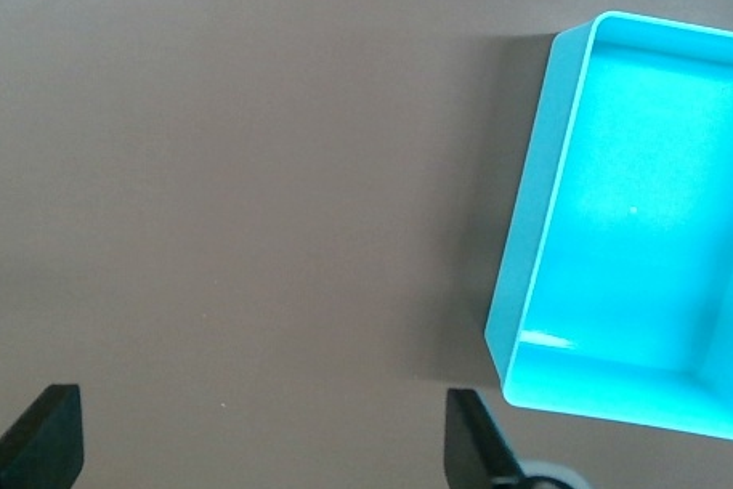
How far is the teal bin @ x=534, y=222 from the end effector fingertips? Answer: 0.385 m
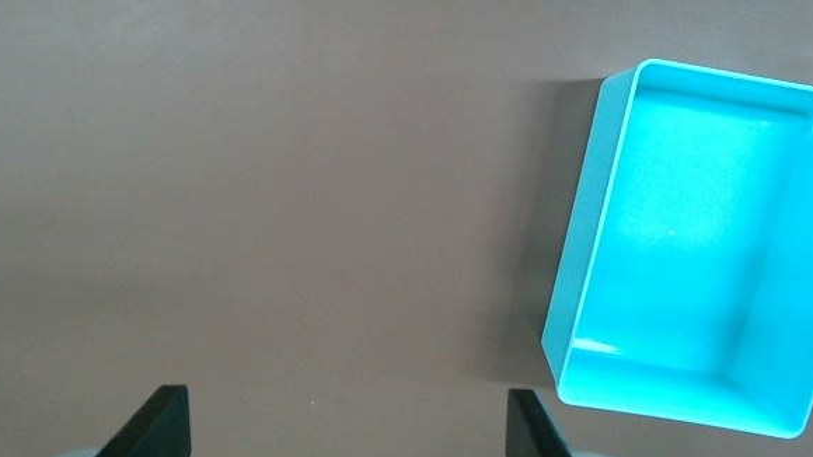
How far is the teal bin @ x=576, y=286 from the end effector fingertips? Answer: 0.382 m
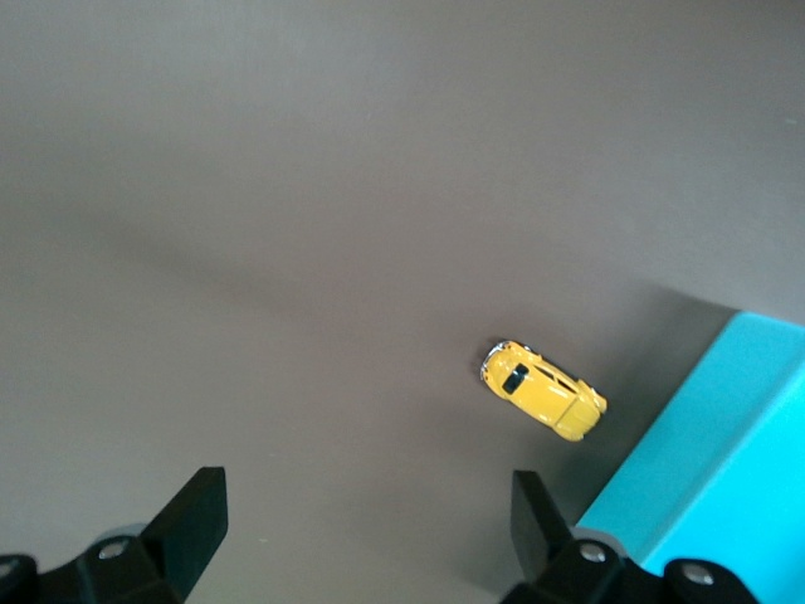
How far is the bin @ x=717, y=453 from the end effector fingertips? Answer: 0.266 m
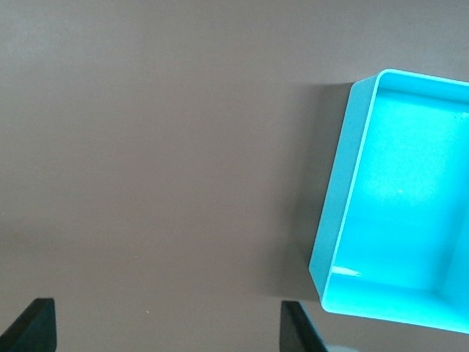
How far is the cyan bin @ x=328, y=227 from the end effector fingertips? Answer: 0.416 m
